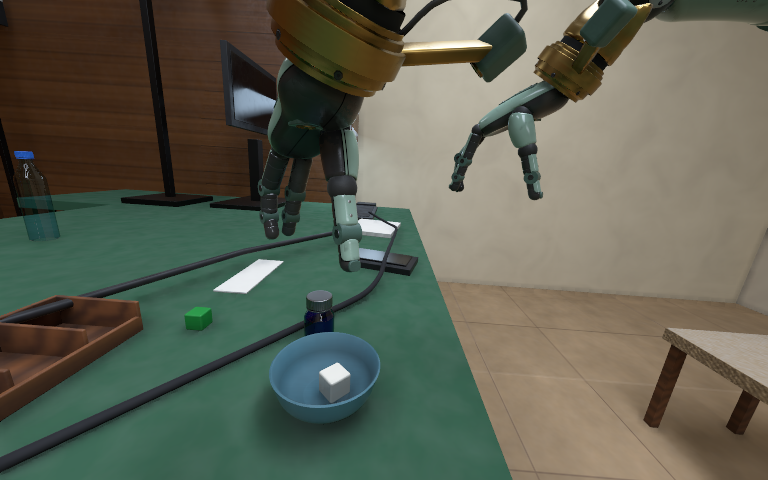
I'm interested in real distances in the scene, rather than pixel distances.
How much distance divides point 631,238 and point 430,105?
2127 mm

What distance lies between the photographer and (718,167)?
2294 mm

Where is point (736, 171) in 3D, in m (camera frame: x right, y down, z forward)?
(2.917, -0.567, 2.296)

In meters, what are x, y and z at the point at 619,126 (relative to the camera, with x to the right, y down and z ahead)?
(1.903, -0.917, 2.242)

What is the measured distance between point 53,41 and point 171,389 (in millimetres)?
2898

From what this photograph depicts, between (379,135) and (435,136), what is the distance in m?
0.467

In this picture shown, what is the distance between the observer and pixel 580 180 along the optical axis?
7.733ft

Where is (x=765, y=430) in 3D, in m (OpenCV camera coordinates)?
(1.681, 0.839, 1.223)

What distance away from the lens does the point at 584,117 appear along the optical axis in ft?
7.331

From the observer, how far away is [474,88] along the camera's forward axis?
2.210m

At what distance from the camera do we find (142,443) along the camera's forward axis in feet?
0.875

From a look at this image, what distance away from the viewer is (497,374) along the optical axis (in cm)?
145.7

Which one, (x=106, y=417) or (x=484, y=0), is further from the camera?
(x=484, y=0)

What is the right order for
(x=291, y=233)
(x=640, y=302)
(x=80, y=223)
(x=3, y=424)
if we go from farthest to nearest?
(x=640, y=302) > (x=80, y=223) > (x=3, y=424) > (x=291, y=233)

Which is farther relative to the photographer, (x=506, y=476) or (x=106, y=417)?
(x=106, y=417)

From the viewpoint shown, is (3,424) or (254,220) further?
(254,220)

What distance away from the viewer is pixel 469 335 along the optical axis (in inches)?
70.48

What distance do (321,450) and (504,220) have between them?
8.192 feet

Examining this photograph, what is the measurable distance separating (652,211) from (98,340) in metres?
3.402

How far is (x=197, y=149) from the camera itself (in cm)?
199.3

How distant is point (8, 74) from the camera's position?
191.1 centimetres

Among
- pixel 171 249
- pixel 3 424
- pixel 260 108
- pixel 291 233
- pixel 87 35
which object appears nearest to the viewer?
pixel 291 233

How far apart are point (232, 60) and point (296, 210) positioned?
4.860ft
